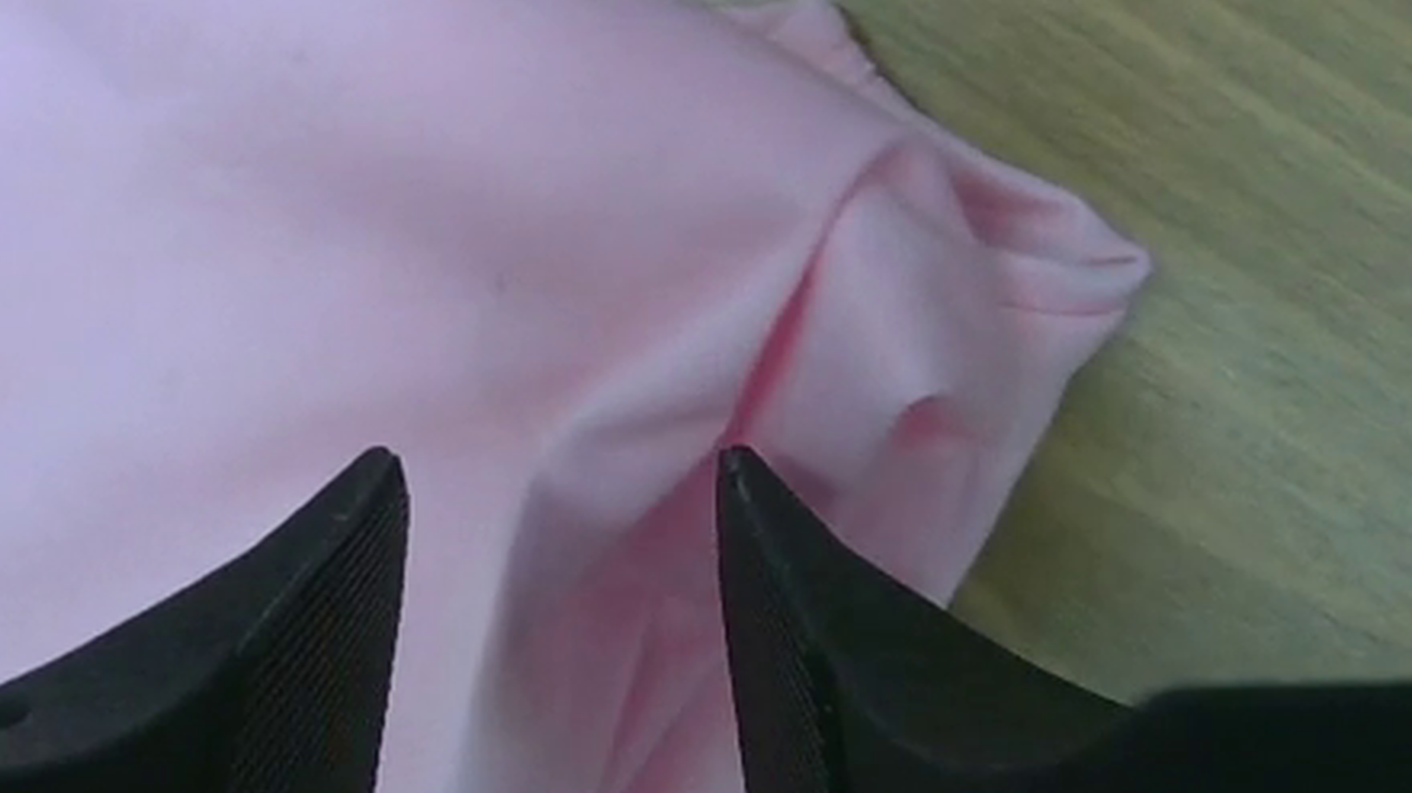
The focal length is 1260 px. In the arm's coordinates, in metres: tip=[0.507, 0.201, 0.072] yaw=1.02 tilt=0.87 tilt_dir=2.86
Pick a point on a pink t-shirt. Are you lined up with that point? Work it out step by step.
Pink t-shirt: pixel (72, 158)
Spot straight below the gripper: (592, 455)
Gap right in the picture ≈ -0.085 m
Gap up in the picture ≈ 0.041 m
Picture right, in the arm's axes = (cos(yaw), sin(yaw)) = (cos(1.02), sin(1.02)) = (0.523, 0.852)
Picture up, in the arm's axes = (-sin(yaw), cos(yaw)) = (-0.852, 0.523)
Move = gap right × picture right + gap up × picture up = -0.085 × (0.523, 0.852) + 0.041 × (-0.852, 0.523) = (-0.079, -0.051) m
New position = tip + move = (0.507, 0.201) + (-0.079, -0.051) = (0.428, 0.150) m
Length of the move = √((-0.079)² + (-0.051)²) = 0.094 m
Lined up (within 0.02 m)? 0.094 ≥ 0.02, so no
